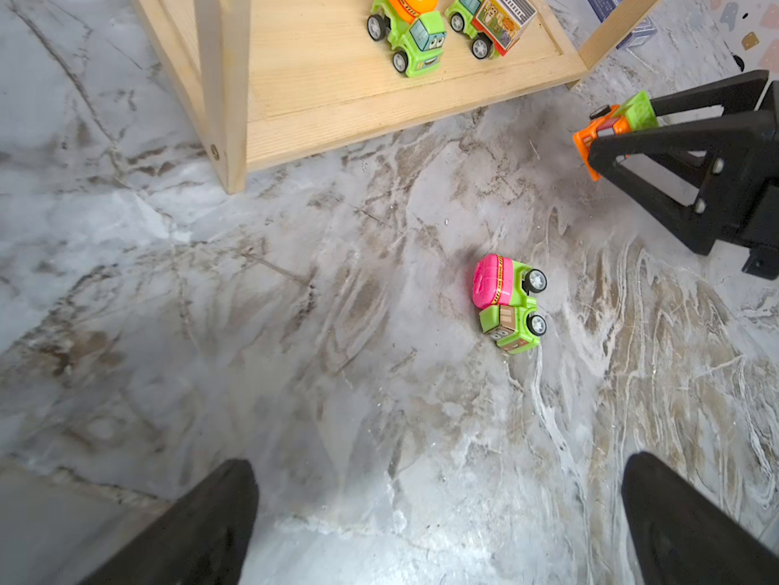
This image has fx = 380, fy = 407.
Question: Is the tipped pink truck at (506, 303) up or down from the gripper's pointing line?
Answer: down

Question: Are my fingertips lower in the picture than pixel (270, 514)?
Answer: no

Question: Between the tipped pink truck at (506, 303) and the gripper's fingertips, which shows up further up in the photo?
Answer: the tipped pink truck at (506, 303)

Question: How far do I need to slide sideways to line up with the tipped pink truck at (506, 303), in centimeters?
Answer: right by 3.8 cm

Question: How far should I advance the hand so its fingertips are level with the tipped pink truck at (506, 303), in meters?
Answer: 0.115 m

